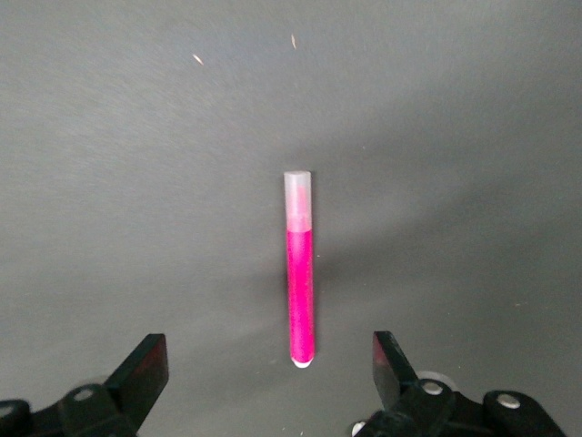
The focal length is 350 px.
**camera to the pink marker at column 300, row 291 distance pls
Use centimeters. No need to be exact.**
23 cm

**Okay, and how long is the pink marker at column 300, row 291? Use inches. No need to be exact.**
5 in

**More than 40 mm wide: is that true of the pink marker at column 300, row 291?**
No

